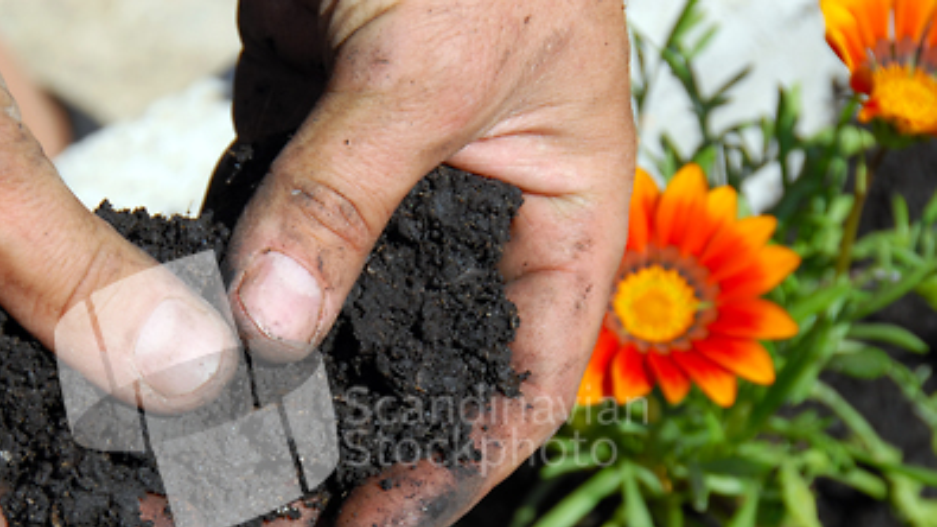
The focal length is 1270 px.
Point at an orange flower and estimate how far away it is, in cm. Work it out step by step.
Pixel: (689, 297)
Edges: (644, 395), (727, 188)
Size in the image = sqrt((727 - 644)**2 + (395 - 188)**2) = 223 px
Physical size ~ 5.5 cm
Depth = focal length * physical size / size in the image = 1270 * 5.5 / 223 = 31.3 cm
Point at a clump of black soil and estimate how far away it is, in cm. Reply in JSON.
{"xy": [368, 364], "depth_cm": 27.8}
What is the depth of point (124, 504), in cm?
26.9
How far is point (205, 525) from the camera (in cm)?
27.9
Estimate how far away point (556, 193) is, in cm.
29.8
